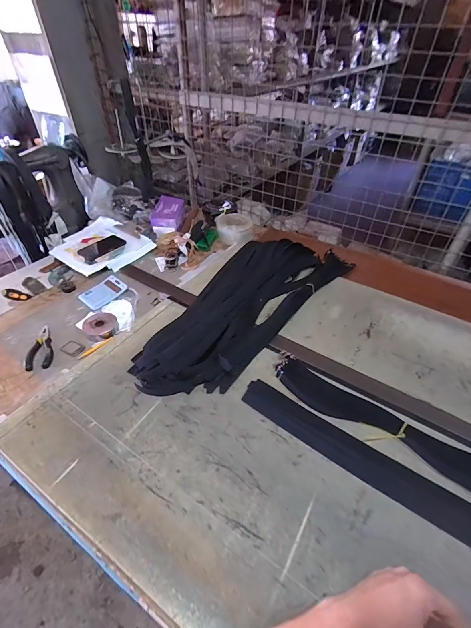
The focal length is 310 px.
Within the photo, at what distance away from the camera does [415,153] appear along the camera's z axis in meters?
1.011

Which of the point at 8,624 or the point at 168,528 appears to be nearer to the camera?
the point at 168,528

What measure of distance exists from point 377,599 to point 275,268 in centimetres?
87.4

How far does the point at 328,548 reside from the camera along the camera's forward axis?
52.9cm

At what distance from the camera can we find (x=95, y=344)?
0.869m

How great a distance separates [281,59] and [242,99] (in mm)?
1027

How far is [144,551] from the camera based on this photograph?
1.691ft

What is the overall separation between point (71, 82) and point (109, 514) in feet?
5.639

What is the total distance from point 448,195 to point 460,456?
0.836 metres

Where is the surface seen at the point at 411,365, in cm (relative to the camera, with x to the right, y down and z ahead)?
(47.9, 14.2, 83.1)

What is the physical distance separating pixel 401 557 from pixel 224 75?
1.938 m

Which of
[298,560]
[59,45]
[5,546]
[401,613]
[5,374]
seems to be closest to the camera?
[401,613]

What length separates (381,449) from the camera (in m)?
0.650

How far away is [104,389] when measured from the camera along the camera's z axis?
2.444 feet

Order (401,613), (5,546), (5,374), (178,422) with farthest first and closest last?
1. (5,546)
2. (5,374)
3. (178,422)
4. (401,613)

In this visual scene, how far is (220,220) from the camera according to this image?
1.289m

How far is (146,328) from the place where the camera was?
0.888 metres

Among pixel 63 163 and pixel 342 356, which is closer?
pixel 342 356

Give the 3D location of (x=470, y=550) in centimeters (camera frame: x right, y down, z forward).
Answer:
(41.1, 41.5, 52.7)

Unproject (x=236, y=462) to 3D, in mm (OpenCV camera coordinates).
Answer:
(3, 307, 627)

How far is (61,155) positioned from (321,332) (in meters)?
1.289

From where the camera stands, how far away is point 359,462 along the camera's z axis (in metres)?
0.627

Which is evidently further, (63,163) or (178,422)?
(63,163)
